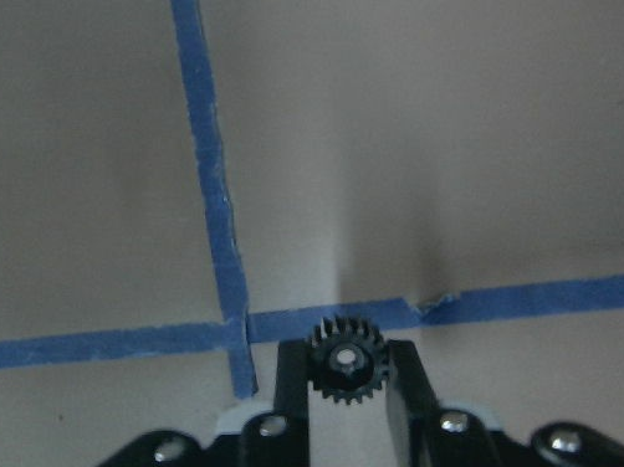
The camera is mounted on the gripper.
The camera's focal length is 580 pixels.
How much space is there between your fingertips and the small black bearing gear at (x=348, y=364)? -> It measures 8 mm.
